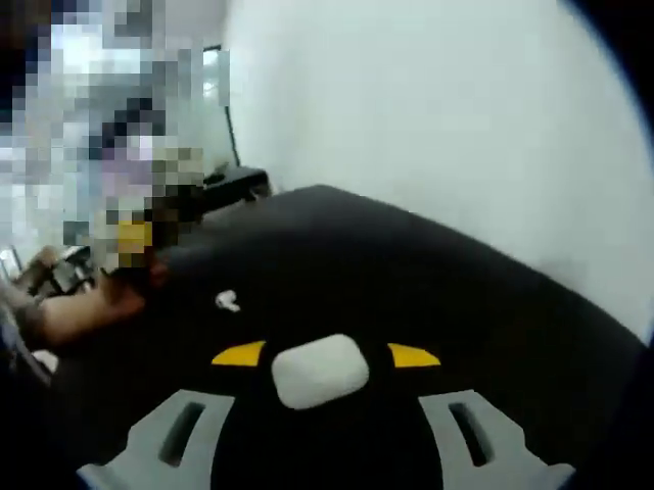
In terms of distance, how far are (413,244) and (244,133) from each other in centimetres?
158.8

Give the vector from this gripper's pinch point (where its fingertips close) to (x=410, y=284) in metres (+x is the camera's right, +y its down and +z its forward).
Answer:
(0.068, -0.019, 0.064)

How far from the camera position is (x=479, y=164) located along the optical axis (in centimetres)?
21.1

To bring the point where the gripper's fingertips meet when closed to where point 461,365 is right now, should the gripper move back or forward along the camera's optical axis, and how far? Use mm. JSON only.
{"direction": "back", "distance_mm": 20}

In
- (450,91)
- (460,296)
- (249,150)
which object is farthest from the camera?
(249,150)

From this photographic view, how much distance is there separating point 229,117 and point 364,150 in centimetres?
205.5

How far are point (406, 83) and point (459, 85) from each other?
0.306 ft

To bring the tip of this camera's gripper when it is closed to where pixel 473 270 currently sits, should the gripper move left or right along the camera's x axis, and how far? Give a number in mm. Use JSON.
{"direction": "right", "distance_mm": 144}

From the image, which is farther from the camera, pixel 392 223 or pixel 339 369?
pixel 392 223

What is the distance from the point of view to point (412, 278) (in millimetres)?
199

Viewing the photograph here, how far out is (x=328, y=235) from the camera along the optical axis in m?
0.307

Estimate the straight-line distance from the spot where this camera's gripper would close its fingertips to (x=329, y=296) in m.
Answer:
0.070

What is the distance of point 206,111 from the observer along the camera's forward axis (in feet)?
5.346

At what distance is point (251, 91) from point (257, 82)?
0.419 feet

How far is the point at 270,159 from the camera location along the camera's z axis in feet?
3.310

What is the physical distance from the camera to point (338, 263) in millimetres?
241

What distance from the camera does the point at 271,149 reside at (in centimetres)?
94.5

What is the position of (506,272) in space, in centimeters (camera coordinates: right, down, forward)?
(19.4, 2.8, 17.3)

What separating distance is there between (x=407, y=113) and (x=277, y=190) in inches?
35.10

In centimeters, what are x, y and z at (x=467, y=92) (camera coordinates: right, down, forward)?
(17.6, -19.2, 17.4)

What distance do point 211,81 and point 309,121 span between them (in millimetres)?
1990

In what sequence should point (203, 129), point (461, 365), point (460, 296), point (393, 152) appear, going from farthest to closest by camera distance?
point (203, 129)
point (393, 152)
point (460, 296)
point (461, 365)

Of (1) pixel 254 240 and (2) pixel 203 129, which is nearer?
(1) pixel 254 240

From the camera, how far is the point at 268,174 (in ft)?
3.765

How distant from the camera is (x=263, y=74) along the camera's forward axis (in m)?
0.694

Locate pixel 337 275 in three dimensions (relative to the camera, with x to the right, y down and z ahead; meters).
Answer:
(0.011, 0.030, 0.223)

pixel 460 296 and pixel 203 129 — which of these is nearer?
pixel 460 296
